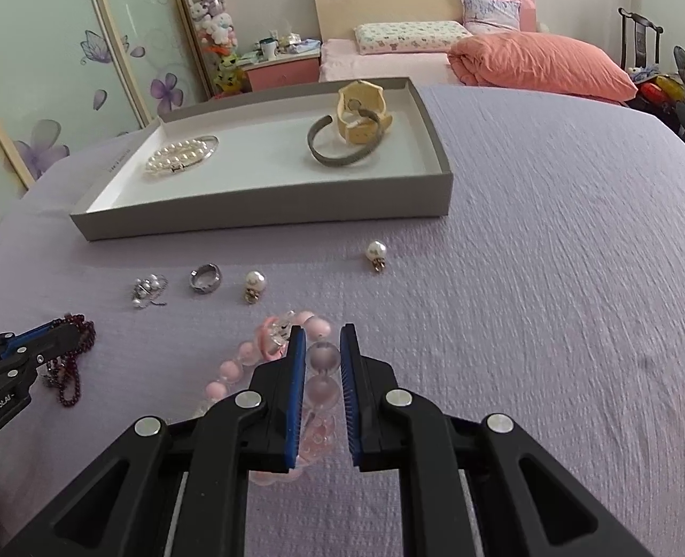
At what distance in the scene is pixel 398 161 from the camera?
0.260 meters

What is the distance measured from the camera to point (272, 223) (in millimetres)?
226

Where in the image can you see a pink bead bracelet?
(239,365)

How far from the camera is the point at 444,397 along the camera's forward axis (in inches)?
5.64

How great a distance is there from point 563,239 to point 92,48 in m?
1.707

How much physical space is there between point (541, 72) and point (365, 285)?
1.121 metres

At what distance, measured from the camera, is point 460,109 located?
1.057ft

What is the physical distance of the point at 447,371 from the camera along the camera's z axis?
0.497 feet

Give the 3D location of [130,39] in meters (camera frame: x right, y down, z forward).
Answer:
(-1.058, -1.186, 1.068)

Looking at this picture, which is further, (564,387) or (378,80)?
(378,80)

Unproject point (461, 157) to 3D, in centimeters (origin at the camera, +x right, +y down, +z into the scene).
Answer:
(10.5, -10.2, 26.0)

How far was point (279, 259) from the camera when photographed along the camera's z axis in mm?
209

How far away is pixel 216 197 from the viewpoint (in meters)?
0.206

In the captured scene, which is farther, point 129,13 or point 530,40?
point 129,13

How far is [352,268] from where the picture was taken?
0.649 ft

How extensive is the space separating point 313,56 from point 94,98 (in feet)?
3.952

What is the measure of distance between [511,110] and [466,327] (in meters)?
0.300

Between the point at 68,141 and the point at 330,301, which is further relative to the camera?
the point at 68,141
